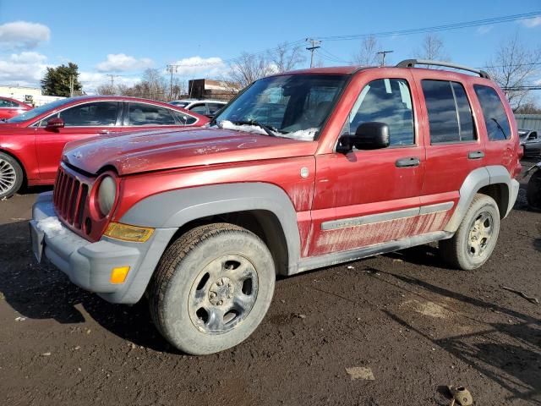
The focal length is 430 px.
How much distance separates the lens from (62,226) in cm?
294

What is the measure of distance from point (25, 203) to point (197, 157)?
5028mm

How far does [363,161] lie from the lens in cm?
331

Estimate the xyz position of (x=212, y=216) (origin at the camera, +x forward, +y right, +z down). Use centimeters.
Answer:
(294, -39, 9)

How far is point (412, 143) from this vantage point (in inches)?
146

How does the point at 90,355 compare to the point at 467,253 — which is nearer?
the point at 90,355

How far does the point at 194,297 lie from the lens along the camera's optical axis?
2.73 metres

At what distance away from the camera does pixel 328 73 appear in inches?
143

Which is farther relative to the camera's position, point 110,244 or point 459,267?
point 459,267

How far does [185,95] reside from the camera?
6306 cm

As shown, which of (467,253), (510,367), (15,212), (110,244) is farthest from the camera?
(15,212)

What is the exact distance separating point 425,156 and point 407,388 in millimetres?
1952

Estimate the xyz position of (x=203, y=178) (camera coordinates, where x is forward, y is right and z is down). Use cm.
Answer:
(263, -41, -15)

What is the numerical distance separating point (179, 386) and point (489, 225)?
3.79 m

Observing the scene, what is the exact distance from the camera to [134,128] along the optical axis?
279 inches

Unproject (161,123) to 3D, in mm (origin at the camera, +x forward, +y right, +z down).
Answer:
(7457, -1872, -1377)

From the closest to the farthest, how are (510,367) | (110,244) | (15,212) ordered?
(110,244) < (510,367) < (15,212)

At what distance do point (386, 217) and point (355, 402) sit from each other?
1560 millimetres

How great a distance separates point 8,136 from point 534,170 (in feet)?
30.3

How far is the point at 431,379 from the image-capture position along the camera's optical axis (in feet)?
8.99

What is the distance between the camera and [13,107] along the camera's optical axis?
17812mm

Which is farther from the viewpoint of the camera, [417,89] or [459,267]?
[459,267]

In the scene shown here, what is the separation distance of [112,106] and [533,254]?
6.58m
